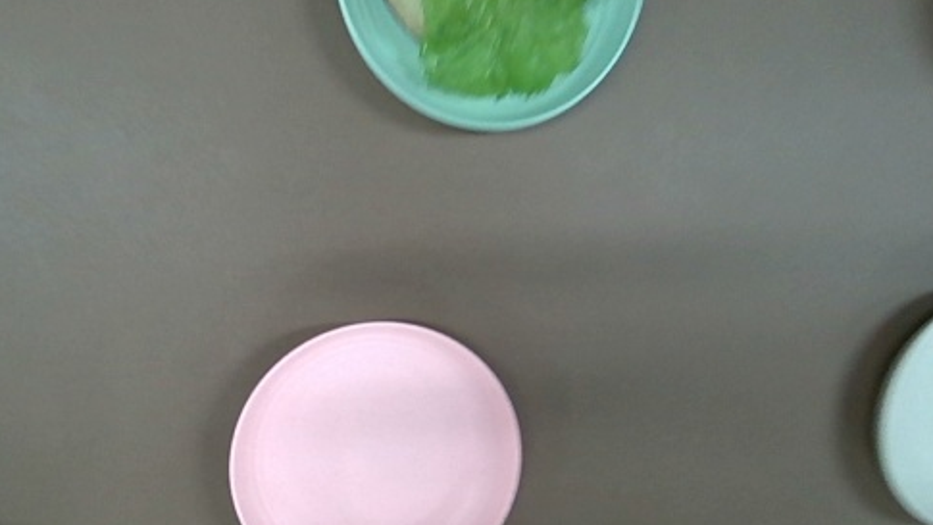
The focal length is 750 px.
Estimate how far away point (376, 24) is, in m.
0.462
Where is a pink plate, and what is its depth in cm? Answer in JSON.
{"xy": [378, 441], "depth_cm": 52.7}
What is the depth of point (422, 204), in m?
0.502
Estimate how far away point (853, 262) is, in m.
0.555
